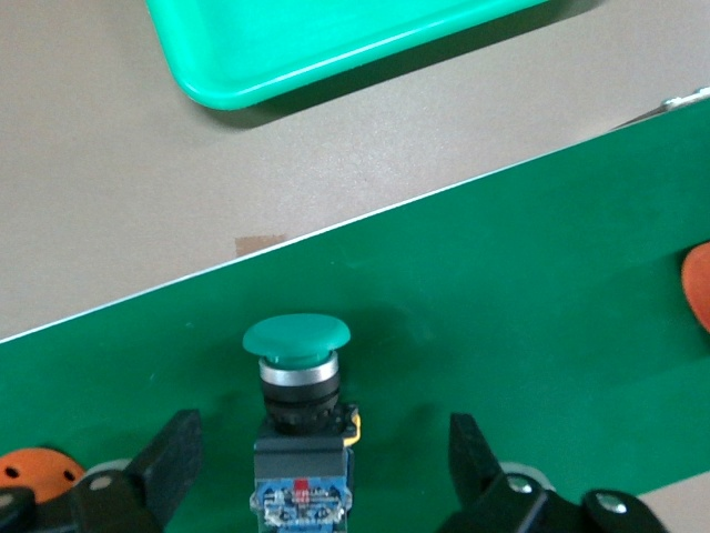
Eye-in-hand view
Q1. what depth is the green button at (297, 389) at
a. 0.095 meters
b. 0.147 meters
A1. b

Q2. Looking at this photo, is the point at (511, 126) or the point at (12, 392) farther from where the picture was taken?
a. the point at (511, 126)
b. the point at (12, 392)
A2. a

Q3. Distance of the point at (217, 234) from camera < 0.1 meters?
a. No
b. Yes
A3. a

Q4. Range to the point at (111, 82)?
a. 0.618 meters
b. 0.999 meters
c. 0.382 meters
d. 0.236 meters
A4. d

Q5. Of the point at (618, 94) and the point at (334, 402), which sits deeper in the scene?
a. the point at (334, 402)
b. the point at (618, 94)
A5. b

Q6. How far apart, point to point, are the green button at (297, 389) and the point at (111, 82)?
a. 0.131 meters
b. 0.323 meters
c. 0.206 meters
A6. c

